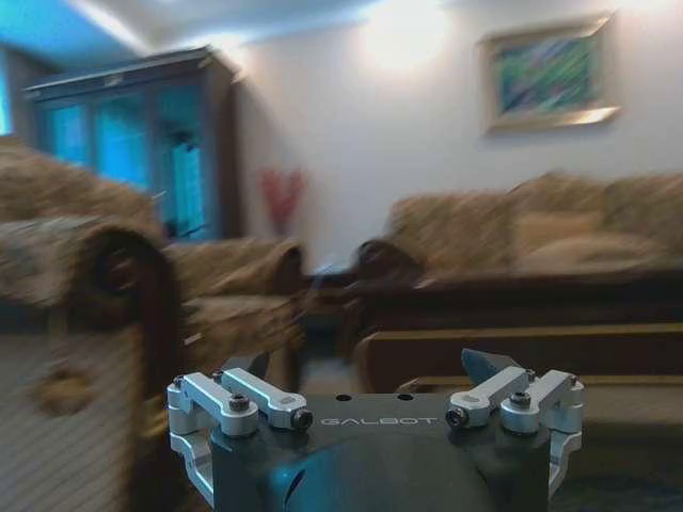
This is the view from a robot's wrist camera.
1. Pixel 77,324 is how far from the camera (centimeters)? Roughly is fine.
~73 cm
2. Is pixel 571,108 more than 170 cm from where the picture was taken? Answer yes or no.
yes
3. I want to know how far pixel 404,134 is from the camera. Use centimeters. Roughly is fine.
~301 cm
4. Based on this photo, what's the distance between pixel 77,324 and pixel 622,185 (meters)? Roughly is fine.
~2.78 m
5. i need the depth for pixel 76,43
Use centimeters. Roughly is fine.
~316 cm
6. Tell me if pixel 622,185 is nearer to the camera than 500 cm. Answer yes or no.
yes
